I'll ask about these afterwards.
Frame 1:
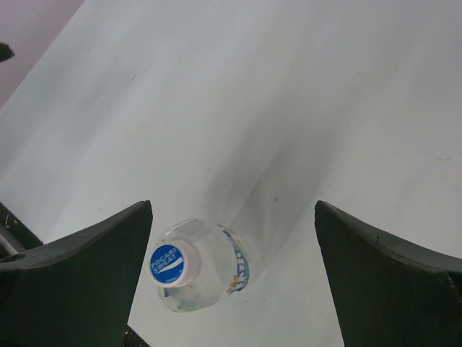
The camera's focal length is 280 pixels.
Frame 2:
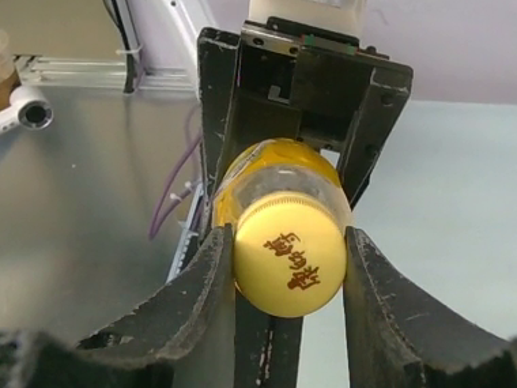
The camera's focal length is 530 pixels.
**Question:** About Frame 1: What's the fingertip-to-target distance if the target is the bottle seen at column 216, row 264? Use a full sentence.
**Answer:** The bottle seen at column 216, row 264 sits 8.3 centimetres from the gripper's fingertips.

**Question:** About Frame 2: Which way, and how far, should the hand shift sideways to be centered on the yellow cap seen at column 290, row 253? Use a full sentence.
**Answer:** The TCP must translate sideways to align with the yellow cap seen at column 290, row 253, by 0.1 centimetres left.

